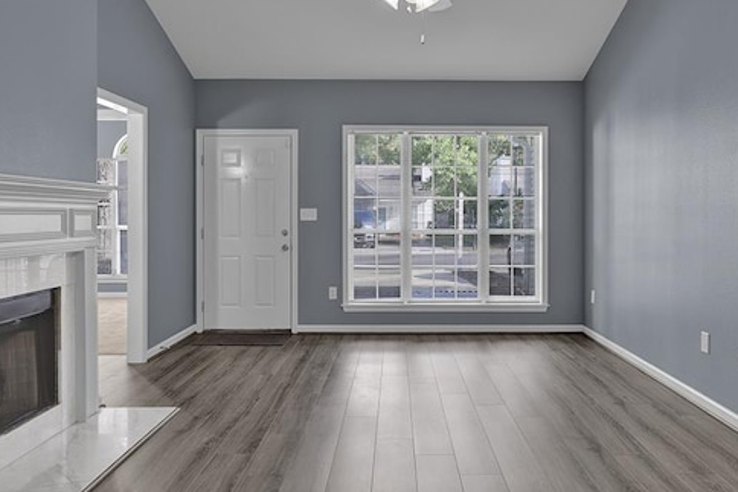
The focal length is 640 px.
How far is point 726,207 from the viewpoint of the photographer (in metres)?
3.49

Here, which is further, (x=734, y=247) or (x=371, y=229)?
(x=371, y=229)

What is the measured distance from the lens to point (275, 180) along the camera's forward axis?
6.27 meters

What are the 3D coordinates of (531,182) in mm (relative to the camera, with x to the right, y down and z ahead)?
(1608, -634, 6271)

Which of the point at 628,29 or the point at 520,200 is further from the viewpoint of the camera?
the point at 520,200

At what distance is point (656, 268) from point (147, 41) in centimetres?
422

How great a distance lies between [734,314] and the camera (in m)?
3.41

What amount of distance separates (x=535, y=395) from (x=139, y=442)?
2318 mm

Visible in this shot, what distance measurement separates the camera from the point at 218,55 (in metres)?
5.84

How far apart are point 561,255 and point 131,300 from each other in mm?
3870

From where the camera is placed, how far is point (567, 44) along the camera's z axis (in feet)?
18.1

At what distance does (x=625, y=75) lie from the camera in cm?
499

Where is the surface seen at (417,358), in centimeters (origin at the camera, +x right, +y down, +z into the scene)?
(38, 89, 510)

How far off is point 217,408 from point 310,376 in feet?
2.84

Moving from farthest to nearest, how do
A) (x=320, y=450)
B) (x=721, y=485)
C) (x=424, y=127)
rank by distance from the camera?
(x=424, y=127) > (x=320, y=450) > (x=721, y=485)

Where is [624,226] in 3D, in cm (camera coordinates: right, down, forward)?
(205, -16, 506)

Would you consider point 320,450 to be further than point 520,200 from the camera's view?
No

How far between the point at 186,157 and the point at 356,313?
2.16 m

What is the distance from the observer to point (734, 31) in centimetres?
340

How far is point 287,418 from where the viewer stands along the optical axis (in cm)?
364

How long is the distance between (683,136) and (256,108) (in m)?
3.87

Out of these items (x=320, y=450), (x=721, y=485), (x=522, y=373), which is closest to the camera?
(x=721, y=485)

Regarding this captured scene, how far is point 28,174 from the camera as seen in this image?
3137 millimetres
